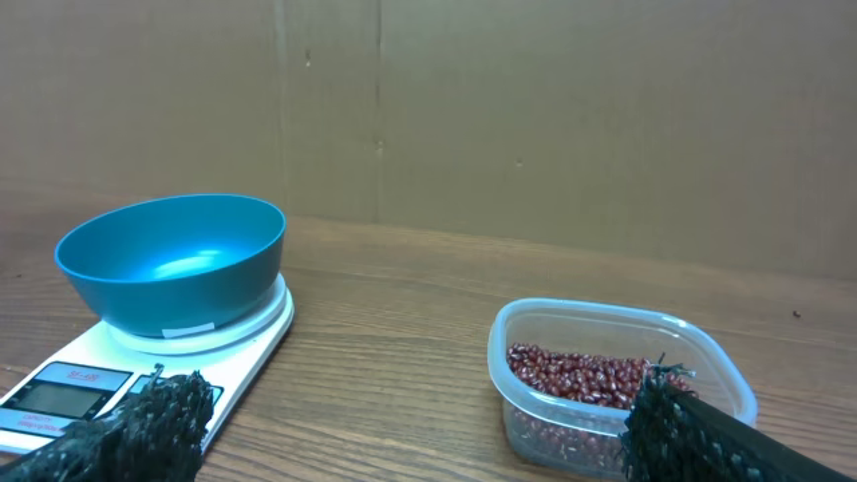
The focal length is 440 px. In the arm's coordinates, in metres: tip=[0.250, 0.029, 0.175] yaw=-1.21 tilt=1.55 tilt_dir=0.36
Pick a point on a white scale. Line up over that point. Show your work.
White scale: at (97, 372)
Where the gripper would land: below the image
Gap right in the image ≈ -0.233 m
Gap up in the image ≈ 0.175 m
Image right, in the arm's axes = (cos(yaw), sin(yaw)) = (cos(-1.21), sin(-1.21)) = (0.353, -0.936)
Image up, in the arm's axes = (-sin(yaw), cos(yaw)) = (0.936, 0.353)
Move = gap right · image right + gap up · image up = -0.233 · (0.353, -0.936) + 0.175 · (0.936, 0.353) = (0.082, 0.280) m
Target = tip + move = (0.250, 0.029) + (0.082, 0.280) = (0.332, 0.309) m
Distance to move = √(0.082² + 0.280²) = 0.292 m
Lined up to begin with (within 0.02 m)? 0.292 ≥ 0.02, so no
